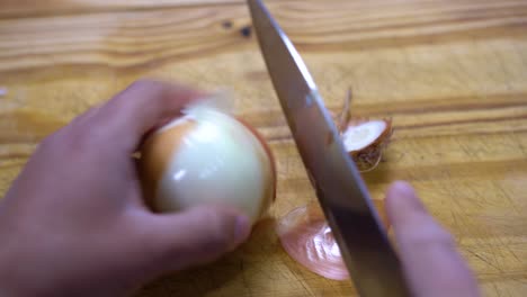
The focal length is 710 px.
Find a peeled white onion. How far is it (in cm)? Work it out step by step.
Location: (207, 163)
Edges: (141, 154), (275, 174)
Size in pixels = sqrt((275 - 141)^2 + (174 - 154)^2) = 135 px
True size ≈ 8.0 cm
Depth = focal length * true size / size in pixels = 710 * 8.0 / 135 = 42.1 cm
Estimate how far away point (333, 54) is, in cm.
60.7
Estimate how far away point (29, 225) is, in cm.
38.0
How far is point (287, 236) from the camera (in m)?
0.488
